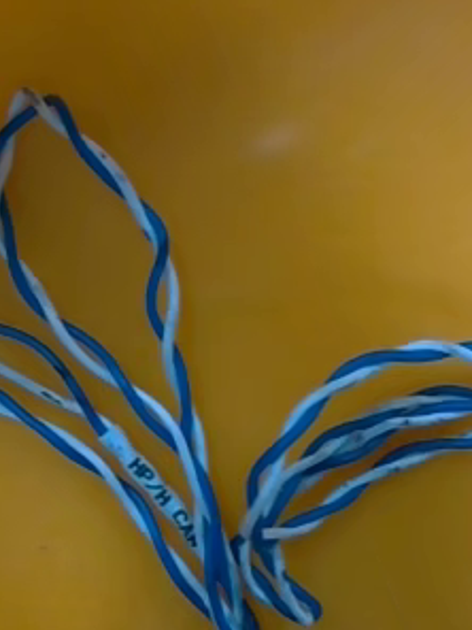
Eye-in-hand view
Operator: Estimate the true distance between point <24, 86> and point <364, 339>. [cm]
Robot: Roughly 4.5 cm in a straight line.
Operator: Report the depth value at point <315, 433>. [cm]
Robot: Point <315, 433> sits about 9.3 cm away.
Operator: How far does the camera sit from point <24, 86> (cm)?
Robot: Point <24, 86> sits about 9.5 cm away.
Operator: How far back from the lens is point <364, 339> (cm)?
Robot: Close to 9.5 cm.
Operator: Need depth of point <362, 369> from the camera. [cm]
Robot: Roughly 8.1 cm from the viewpoint.
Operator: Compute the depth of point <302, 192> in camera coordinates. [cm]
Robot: It's 9.3 cm away.
